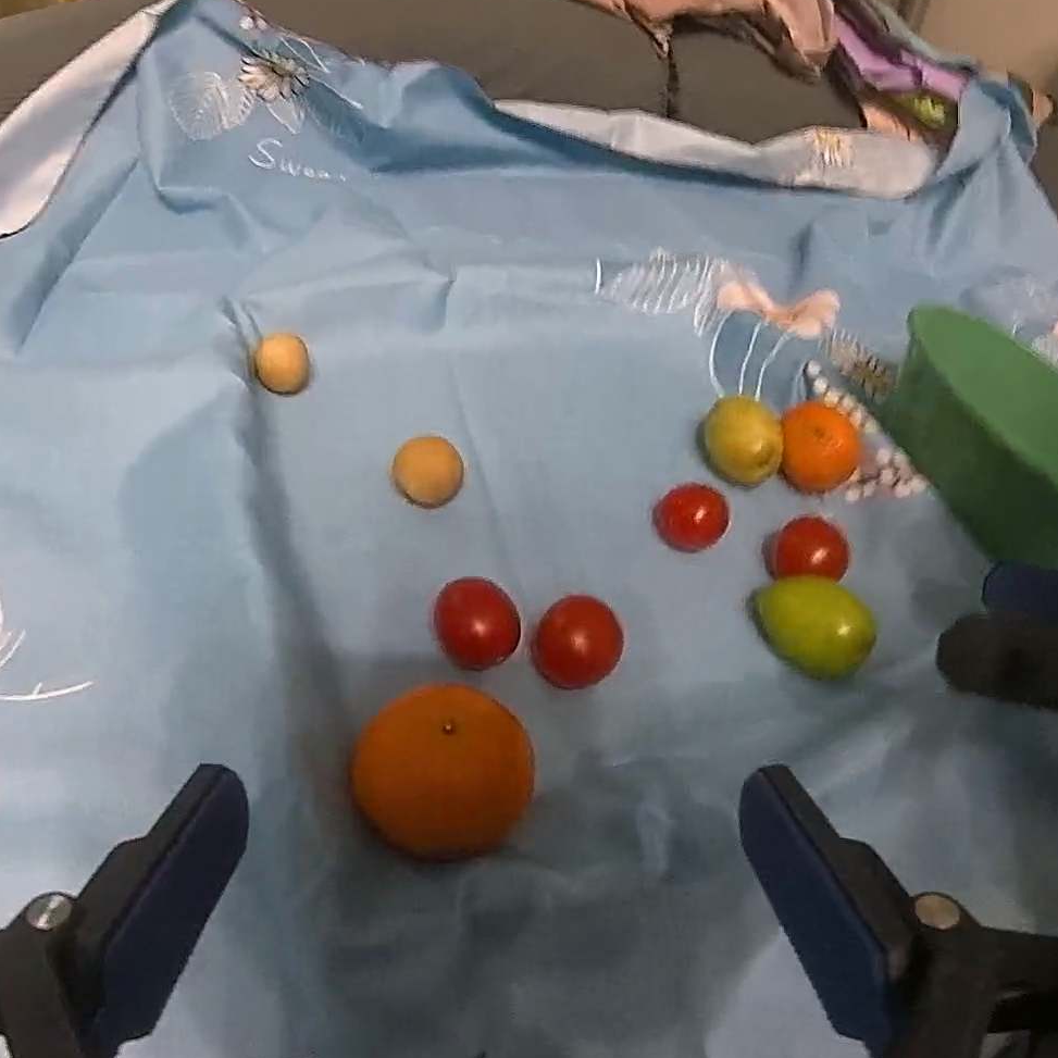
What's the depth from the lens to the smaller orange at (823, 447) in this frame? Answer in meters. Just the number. 0.267
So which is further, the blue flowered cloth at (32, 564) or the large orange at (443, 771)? blue flowered cloth
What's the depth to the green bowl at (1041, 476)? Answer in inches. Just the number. 8.0
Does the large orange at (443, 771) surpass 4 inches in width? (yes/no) no
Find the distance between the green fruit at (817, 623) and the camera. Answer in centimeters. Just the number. 20.9
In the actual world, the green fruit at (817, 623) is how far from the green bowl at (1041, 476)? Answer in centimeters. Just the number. 12.6
